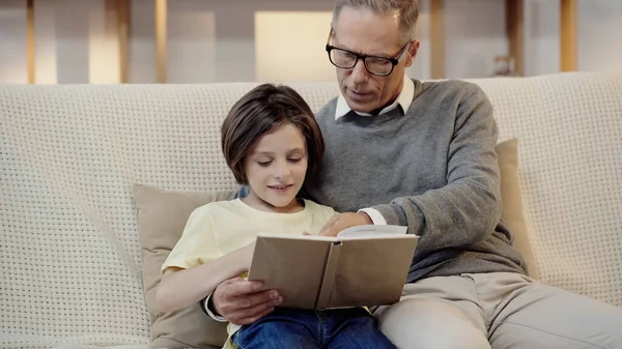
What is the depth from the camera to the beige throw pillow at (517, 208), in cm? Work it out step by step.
Edge pixels: (505, 140), (527, 274)
Actual size parallel to the image plane ≈ 23.0 cm
Size in the image = √((527 − 505)² + (274 − 140)²) = 136 px
Focal length ≈ 1290 px
Depth = focal length × actual size ÷ size in the image = 1290 × 23.0 ÷ 136 = 218.2 cm
